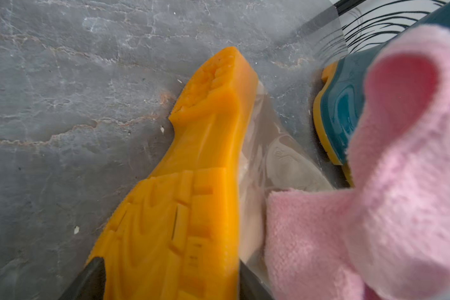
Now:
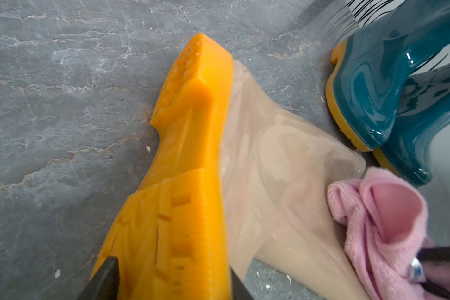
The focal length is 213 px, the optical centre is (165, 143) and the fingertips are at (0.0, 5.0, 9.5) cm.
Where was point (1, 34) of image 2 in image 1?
out of view
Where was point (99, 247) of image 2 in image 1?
[110, 218]
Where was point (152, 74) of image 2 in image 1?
[172, 59]
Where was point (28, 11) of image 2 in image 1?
out of view
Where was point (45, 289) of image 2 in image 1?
[65, 242]
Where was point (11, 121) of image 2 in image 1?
[41, 80]
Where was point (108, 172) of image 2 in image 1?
[126, 146]
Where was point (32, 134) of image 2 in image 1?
[60, 97]
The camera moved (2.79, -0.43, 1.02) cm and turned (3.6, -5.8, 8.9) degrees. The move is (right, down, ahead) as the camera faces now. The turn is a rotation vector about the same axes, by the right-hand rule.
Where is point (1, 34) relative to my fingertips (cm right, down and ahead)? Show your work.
Match in image 1: out of view, so can't triangulate
Depth by eye ≈ 14.7 cm
Right of the camera ≈ -11.4 cm
Down from the camera ≈ -7.0 cm
Offset = (right, down, depth) - fingertips = (-11.4, -7.0, 14.7) - (0.0, 5.0, 9.5) = (-11.4, -12.0, 5.2) cm
Between the fingers? no
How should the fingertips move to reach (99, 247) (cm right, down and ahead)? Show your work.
Match in image 1: (110, 218)
Lens distortion: small
With the camera's turn undone = (110, 218) rotated by (-3.6, 5.8, -8.9) degrees = (145, 238)
Disparity in x = 145 - 99 = 46 px
Pixels from centre = 145 - 165 = -20 px
Depth = (focal length · move right - pixels from centre · move ahead) / disparity = (213 · 2.79 - (-20) · 1.02) / 46 = (594.27 - (-20.4)) / 46 = 614.67 / 46 = 13.4 cm
Right of the camera ≈ -4.1 cm
Down from the camera ≈ 6.1 cm
Offset = (right, down, depth) - fingertips = (-4.1, 6.1, 13.4) - (0.0, 5.0, 9.5) = (-4.1, 1.1, 3.9) cm
Between the fingers? no
